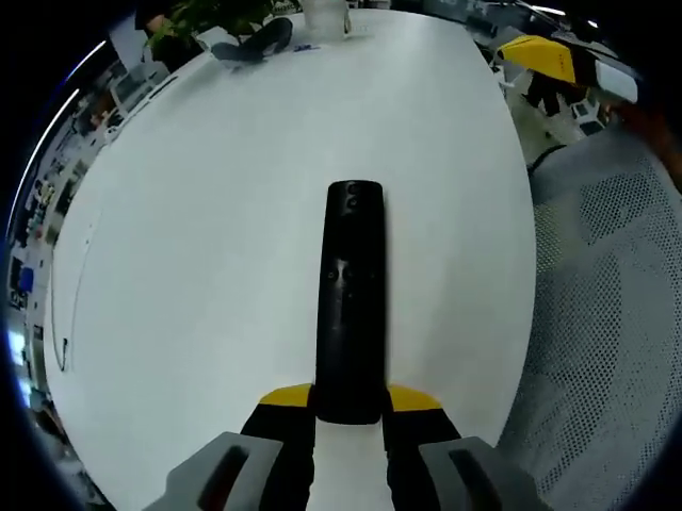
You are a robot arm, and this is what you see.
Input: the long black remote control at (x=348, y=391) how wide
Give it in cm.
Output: 4 cm.
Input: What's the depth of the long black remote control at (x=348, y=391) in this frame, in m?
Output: 0.10 m.
